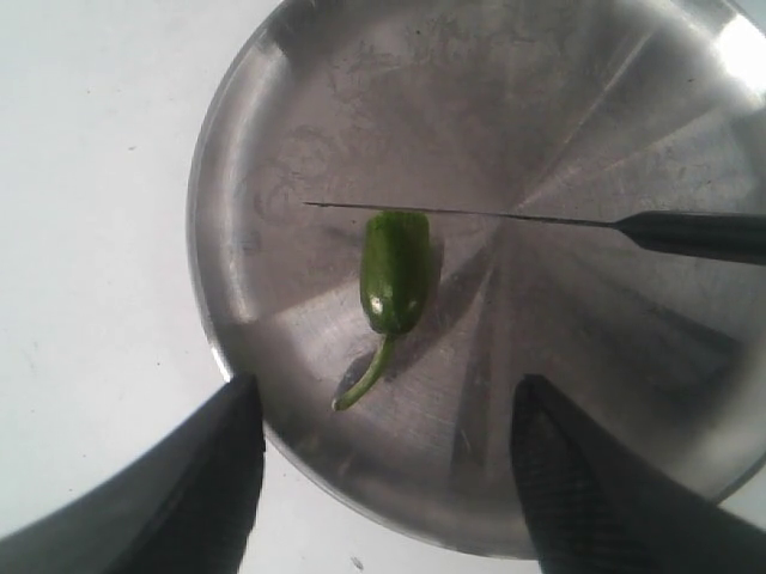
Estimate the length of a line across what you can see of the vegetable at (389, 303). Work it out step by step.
Actual size ≈ 6.9 cm
Edge pixels: (374, 384), (406, 212)
Size in the image = √((406 - 374)² + (384 - 212)²) = 175 px
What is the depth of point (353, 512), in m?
0.219
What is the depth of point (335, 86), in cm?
26.1
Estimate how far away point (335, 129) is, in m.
0.257
